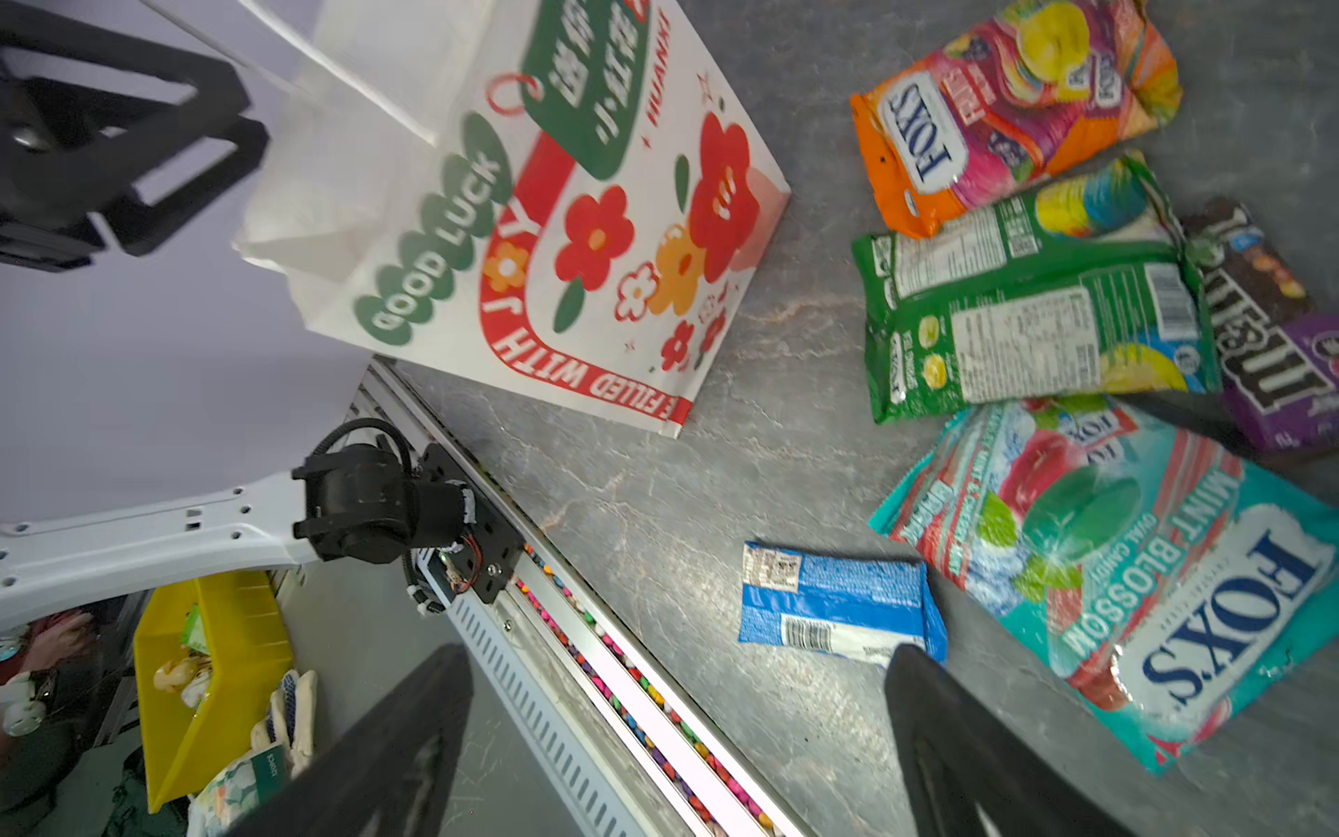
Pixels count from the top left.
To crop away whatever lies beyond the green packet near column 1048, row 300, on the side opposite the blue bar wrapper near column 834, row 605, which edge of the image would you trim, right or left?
Right
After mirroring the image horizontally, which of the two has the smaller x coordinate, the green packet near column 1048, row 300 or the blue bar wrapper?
The green packet
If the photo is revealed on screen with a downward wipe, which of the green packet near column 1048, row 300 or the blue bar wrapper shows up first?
The green packet
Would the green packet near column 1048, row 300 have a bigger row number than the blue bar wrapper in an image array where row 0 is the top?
No
